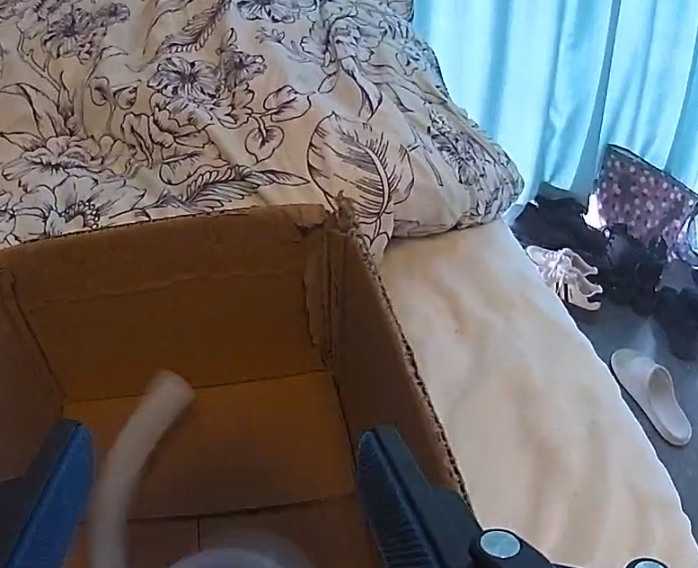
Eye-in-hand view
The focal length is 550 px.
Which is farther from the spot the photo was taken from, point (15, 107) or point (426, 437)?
Point (15, 107).
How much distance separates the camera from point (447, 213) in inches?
19.8 inches.
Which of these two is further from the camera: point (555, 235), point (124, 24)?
Point (555, 235).
